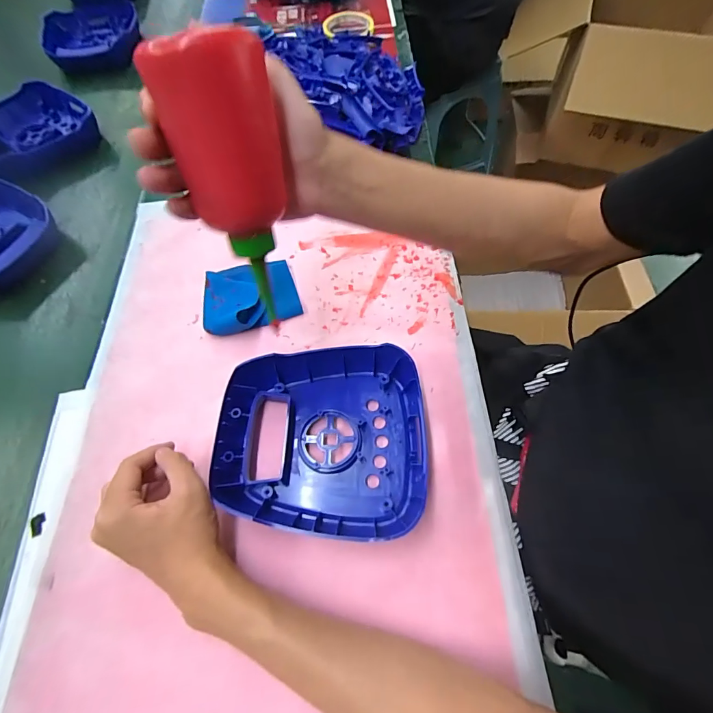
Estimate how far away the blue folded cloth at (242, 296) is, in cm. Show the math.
Endpoints: (202, 309), (296, 289)
Physical size ≈ 10.6 cm
Apparent size = √((296 - 202)² + (309 - 289)²) = 96 px
Focal length ≈ 400 px
Distance from the camera = focal length × physical size / apparent size = 400 × 10.6 / 96 = 44.2 cm
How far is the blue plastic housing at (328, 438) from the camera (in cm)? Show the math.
Endpoints: (214, 442), (428, 443)
Physical size ≈ 19.4 cm
Apparent size = √((428 - 214)² + (443 - 442)²) = 214 px
Distance from the camera = focal length × physical size / apparent size = 400 × 19.4 / 214 = 36.3 cm
